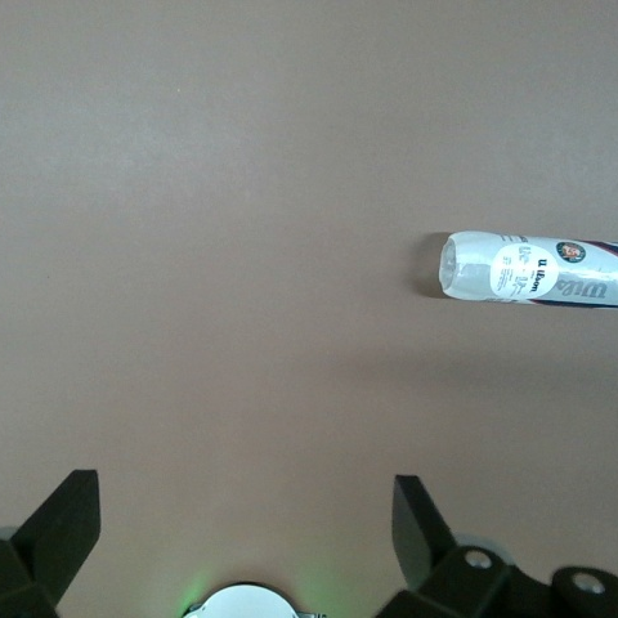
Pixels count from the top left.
By how much, and which way, is the can at (489, 267) off to the side of the gripper?
Approximately 22.8cm to the right.
In the gripper's camera frame: up or down to point at the can at (489, 267)?
Should be up.
In gripper-forward terms, how far away is the can at (489, 267) from the tips?
Looks like 35.7cm.
